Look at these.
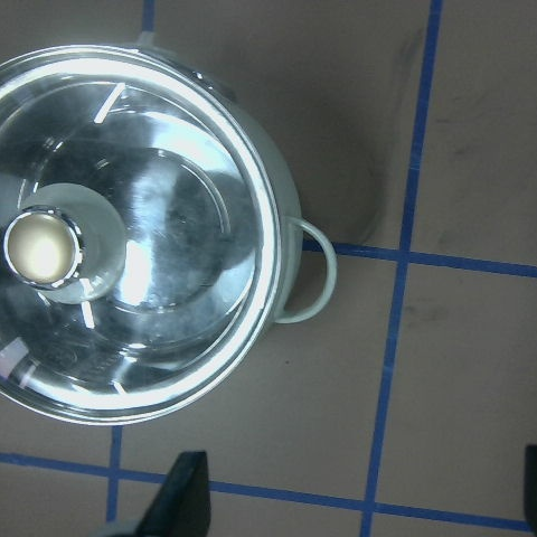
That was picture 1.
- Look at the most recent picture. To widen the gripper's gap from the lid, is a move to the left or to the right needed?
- Right.
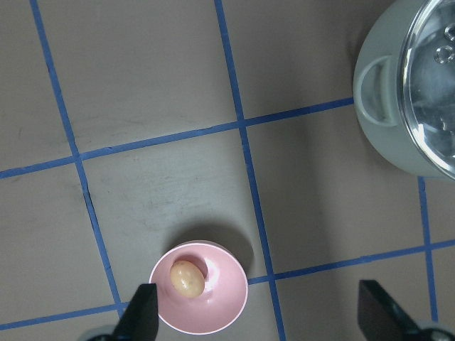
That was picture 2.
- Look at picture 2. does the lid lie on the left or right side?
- Right.
